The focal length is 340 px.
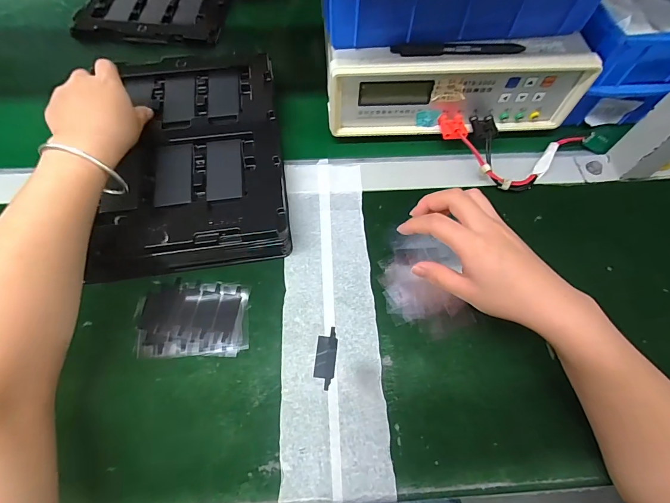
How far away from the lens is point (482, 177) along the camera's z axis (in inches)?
15.99

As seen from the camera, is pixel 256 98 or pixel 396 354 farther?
pixel 256 98

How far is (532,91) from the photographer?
38.8cm

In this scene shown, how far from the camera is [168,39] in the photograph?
1.689 feet

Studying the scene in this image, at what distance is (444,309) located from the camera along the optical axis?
343mm

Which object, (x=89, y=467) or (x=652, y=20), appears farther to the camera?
(x=652, y=20)

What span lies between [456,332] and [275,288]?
184 mm

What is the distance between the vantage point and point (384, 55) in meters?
0.358

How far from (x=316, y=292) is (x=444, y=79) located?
26.5 cm

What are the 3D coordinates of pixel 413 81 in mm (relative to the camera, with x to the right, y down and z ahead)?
(85, -183, 371)

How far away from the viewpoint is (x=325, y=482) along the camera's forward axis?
27.6 cm

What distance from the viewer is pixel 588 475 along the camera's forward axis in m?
0.278

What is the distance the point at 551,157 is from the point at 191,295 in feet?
1.442

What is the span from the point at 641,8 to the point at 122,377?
2.258 feet

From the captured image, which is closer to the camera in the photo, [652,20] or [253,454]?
[253,454]

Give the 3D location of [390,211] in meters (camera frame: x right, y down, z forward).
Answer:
(0.064, -0.045, 0.395)

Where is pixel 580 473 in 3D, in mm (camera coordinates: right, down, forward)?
(199, 180, 279)

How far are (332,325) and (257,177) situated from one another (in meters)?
0.167

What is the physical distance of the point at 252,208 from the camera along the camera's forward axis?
1.087ft

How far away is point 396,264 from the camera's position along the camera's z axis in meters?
0.363

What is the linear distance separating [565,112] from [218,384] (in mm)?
484

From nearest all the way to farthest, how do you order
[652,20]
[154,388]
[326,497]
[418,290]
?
[326,497] < [154,388] < [418,290] < [652,20]

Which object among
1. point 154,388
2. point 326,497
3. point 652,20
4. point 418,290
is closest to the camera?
point 326,497
